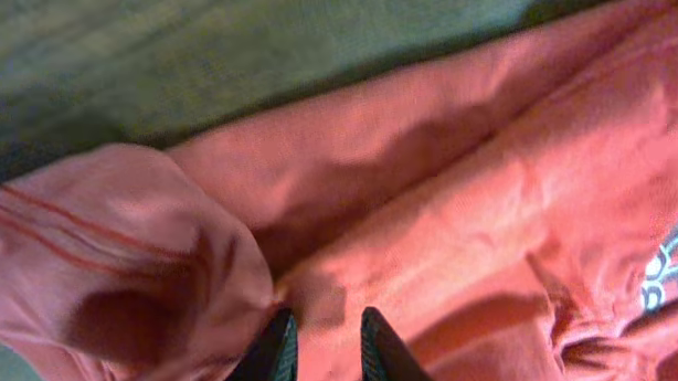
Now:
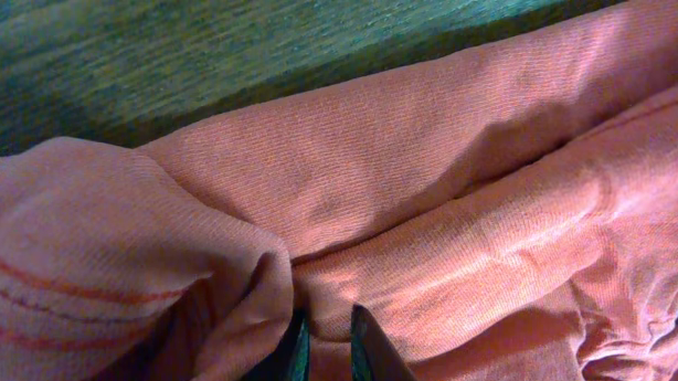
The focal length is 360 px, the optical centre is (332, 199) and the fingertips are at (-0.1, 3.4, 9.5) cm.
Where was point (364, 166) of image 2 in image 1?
[327, 159]
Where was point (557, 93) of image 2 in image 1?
[475, 97]
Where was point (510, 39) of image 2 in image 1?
[434, 62]
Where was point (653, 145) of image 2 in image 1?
[556, 130]
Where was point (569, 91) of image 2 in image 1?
[485, 95]
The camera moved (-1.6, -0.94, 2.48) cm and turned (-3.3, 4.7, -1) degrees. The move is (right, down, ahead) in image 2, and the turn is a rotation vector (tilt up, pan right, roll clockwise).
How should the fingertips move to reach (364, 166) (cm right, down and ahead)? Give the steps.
In image 1: (327, 159)
Lens distortion: small
With the camera's turn undone = (327, 159) rotated by (3.3, -4.7, 1) degrees = (298, 137)
Parallax in x = 298 − 364 = -66 px
Pixels from centre = 298 − 332 = -34 px
Depth = (focal length × move right − pixels from centre × move ahead) ÷ parallax = (360 × (-1.6) − (-34) × 2.48) ÷ (-66) = (-576 − (-84.32)) ÷ (-66) = -491.68 ÷ (-66) = 7.4 cm
Right of the camera = (x − centre x) × depth ÷ focal length = (364 − 332) × 7.4 ÷ 360 = 0.7 cm
Down from the camera = (y − centre y) × depth ÷ focal length = (166 − 199) × 7.4 ÷ 360 = -0.7 cm
Offset = (right, down, depth) − fingertips = (0.7, -0.7, 7.4) − (-0.1, 3.4, 9.5) = (0.8, -4.1, -2.1) cm
Between the fingers? no
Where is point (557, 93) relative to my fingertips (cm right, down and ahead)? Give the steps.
In image 1: (475, 97)
Lens distortion: small
With the camera's turn undone = (475, 97) rotated by (3.3, -4.7, 1) degrees = (446, 80)
Parallax in x = 446 − 557 = -111 px
Pixels from centre = 446 − 332 = 114 px
Depth = (focal length × move right − pixels from centre × move ahead) ÷ parallax = (360 × (-1.6) − 114 × 2.48) ÷ (-111) = (-576 − 282.72) ÷ (-111) = -858.72 ÷ (-111) = 7.7 cm
Right of the camera = (x − centre x) × depth ÷ focal length = (557 − 332) × 7.7 ÷ 360 = 4.8 cm
Down from the camera = (y − centre y) × depth ÷ focal length = (93 − 199) × 7.7 ÷ 360 = -2.3 cm
Offset = (right, down, depth) − fingertips = (4.8, -2.3, 7.7) − (-0.1, 3.4, 9.5) = (4.9, -5.7, -1.8) cm
Between the fingers? no
